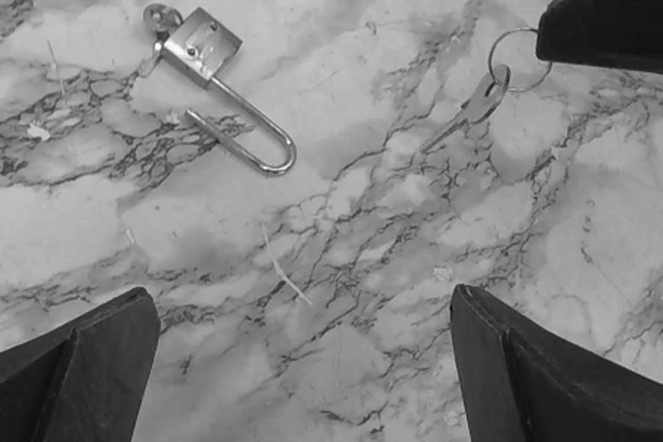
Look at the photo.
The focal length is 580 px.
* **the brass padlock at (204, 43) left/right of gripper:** Left.
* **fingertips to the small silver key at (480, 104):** 230 millimetres.
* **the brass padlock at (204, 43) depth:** 266 millimetres.
